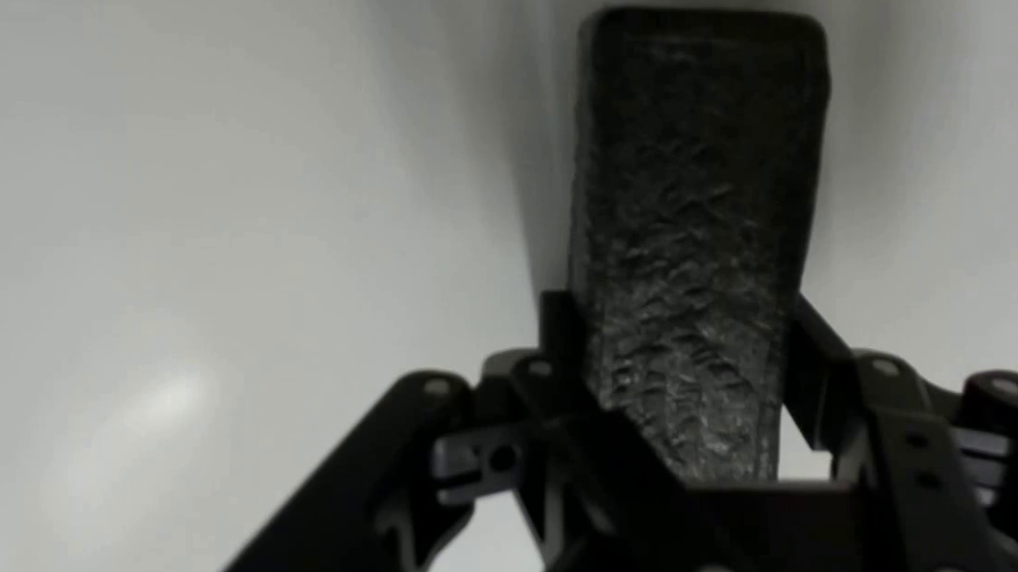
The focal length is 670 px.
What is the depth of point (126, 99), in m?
0.165
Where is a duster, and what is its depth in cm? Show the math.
Location: (699, 200)
Endpoints: (570, 237), (805, 251)
Apparent span = √((805 - 570)² + (251 - 237)²) = 235 px
Physical span ≈ 4.9 cm
Depth = focal length · physical span / apparent span = 670 · 4.9 / 235 = 14.0 cm
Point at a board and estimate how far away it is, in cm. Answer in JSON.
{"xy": [227, 152], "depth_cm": 17.0}
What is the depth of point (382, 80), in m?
0.169
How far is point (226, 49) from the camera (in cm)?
16.4
